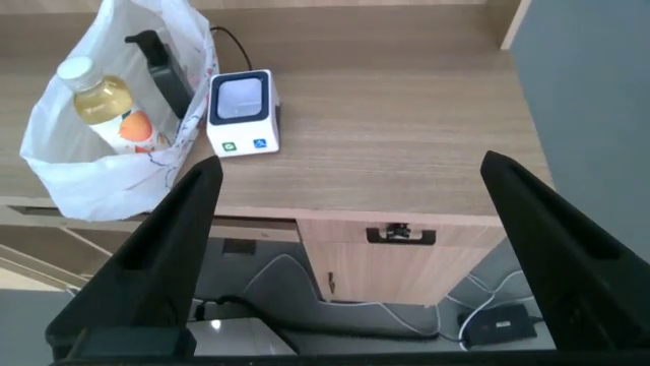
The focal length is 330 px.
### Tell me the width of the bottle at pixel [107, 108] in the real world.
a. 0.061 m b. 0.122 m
a. 0.061 m

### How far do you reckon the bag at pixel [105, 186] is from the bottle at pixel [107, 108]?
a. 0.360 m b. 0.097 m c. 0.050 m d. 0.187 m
b. 0.097 m

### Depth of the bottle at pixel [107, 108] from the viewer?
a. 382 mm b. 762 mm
a. 382 mm

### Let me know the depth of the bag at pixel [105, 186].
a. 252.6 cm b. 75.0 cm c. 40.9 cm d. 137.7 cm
c. 40.9 cm

